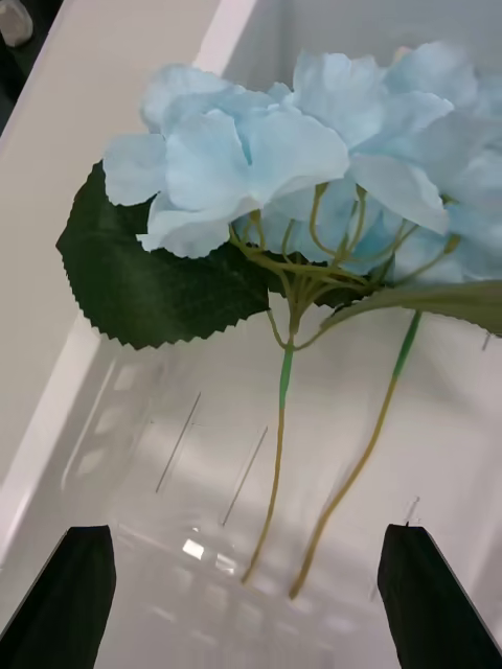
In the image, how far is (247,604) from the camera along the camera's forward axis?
265 mm

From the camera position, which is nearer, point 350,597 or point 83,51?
point 350,597

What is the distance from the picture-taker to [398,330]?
0.27 meters

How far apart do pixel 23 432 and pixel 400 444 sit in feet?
0.88

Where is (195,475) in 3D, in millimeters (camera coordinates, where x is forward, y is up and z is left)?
(282, -97, 37)

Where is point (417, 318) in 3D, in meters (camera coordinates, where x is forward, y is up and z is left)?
(0.270, 0.011, -0.112)

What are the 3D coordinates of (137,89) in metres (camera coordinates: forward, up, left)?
(0.306, 0.185, 0.083)

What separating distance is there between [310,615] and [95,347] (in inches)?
8.79

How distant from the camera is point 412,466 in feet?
0.88

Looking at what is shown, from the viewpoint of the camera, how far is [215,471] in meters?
0.28

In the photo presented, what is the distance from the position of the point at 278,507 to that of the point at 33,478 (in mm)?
155

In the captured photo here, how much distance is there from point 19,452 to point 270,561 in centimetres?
17.6

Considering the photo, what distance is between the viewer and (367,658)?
0.856 ft

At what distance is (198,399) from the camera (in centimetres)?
28.5

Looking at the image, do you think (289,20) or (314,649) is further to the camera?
(314,649)

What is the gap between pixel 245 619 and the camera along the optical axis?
255 mm

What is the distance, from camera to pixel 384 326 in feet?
0.90

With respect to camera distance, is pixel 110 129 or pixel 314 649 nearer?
pixel 314 649

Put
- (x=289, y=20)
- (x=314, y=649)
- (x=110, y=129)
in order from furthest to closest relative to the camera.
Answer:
(x=110, y=129) → (x=314, y=649) → (x=289, y=20)

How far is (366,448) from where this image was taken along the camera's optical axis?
0.27 metres

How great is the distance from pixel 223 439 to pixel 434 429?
0.14 metres

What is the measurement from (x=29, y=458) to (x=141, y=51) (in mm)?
297

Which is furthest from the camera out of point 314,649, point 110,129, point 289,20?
point 110,129
